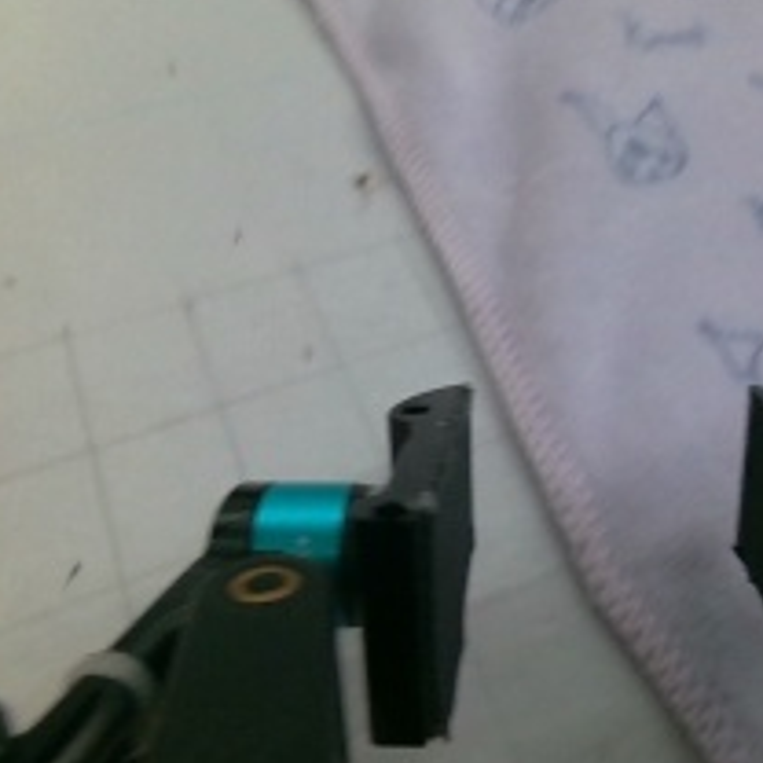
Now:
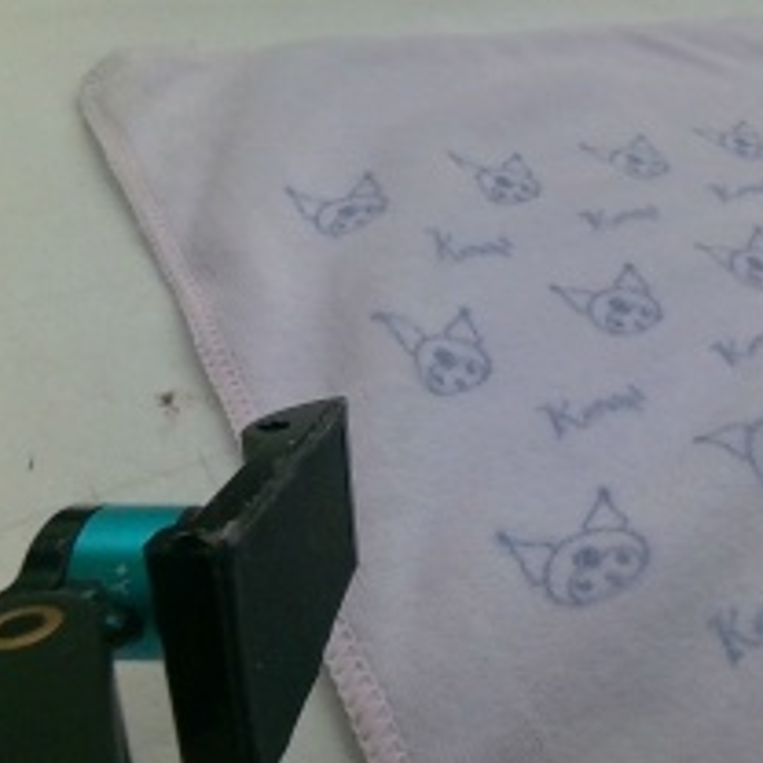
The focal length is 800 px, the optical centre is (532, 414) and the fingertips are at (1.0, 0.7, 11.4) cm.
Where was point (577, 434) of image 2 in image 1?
out of view
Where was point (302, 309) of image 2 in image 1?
[487, 97]
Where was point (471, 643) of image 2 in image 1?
[674, 428]
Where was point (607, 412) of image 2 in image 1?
out of view
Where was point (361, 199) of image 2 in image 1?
out of view
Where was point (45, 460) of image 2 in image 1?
[252, 234]
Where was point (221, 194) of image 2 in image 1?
out of view
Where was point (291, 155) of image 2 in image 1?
out of view
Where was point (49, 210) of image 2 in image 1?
[238, 4]
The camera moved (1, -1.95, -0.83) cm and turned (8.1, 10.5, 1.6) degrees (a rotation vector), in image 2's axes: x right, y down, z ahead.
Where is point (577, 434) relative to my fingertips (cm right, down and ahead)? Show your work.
In image 1: out of view, so can't triangulate
Estimated depth ≈ 17.9 cm
Right of the camera = (x - centre x) · depth / focal length = (577 - 532) · 17.9 / 800 = 1.0 cm
Down from the camera = (y - centre y) · depth / focal length = (434 - 414) · 17.9 / 800 = 0.4 cm
From the fingertips = (right, down, depth) - fingertips = (1.0, 0.4, 17.9) - (1.0, 0.7, 11.4) = (0.0, -0.3, 6.5) cm
Is that point where the fingertips would close? no
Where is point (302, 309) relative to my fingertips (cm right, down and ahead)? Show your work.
In image 1: (487, 97)
Lens distortion: small
Without the rotation = (487, 97) rotated by (-8.1, -10.5, -1.6) degrees = (335, 218)
Disparity in y = 218 - 309 = -91 px
Pixels from centre = 218 - 414 = -196 px
Depth = (focal length · move down - pixels from centre · move ahead) / disparity = (800 · (-1.95) - (-196) · (-0.83)) / (-91) = (-1560 - 162.68) / (-91) = -1722.68 / (-91) = 18.9 cm
Right of the camera = (x - centre x) · depth / focal length = (302 - 532) · 18.9 / 800 = -5.4 cm
Down from the camera = (y - centre y) · depth / focal length = (309 - 414) · 18.9 / 800 = -2.5 cm
From the fingertips = (right, down, depth) - fingertips = (-5.4, -2.5, 18.9) - (1.0, 0.7, 11.4) = (-6.4, -3.2, 7.5) cm
Is that point where the fingertips would close? no
